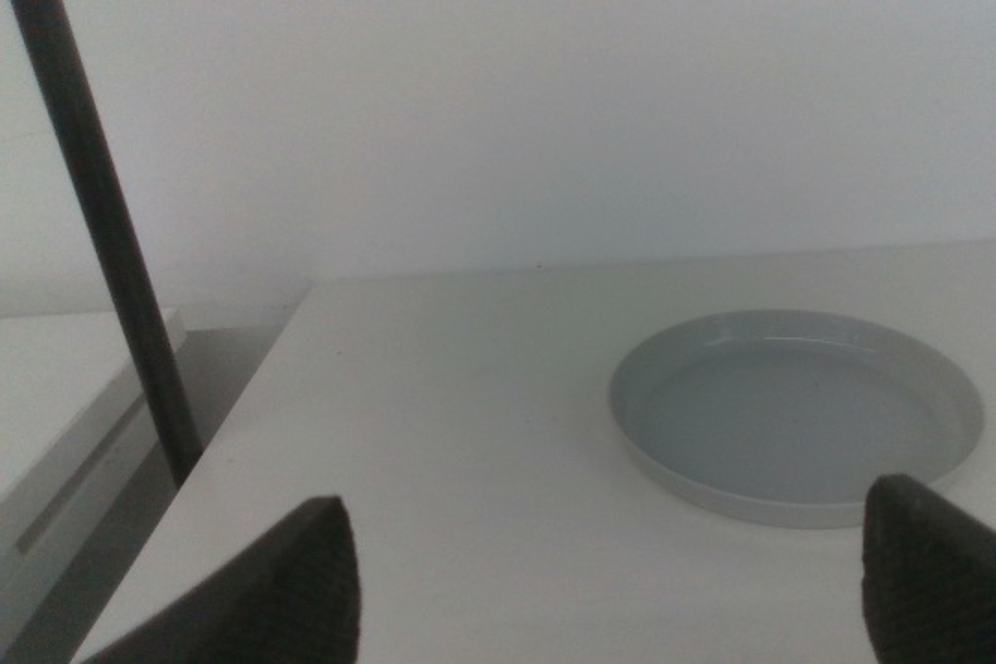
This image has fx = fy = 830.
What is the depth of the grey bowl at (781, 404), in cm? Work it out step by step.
True size ≈ 18.2 cm
Edges: (615, 418), (982, 418)
Apparent size = 982 − 615 = 367 px
Depth = focal length × true size / apparent size = 830 × 18.2 / 367 = 41.2 cm
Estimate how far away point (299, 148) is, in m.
0.603
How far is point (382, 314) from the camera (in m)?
0.597
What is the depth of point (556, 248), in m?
0.642
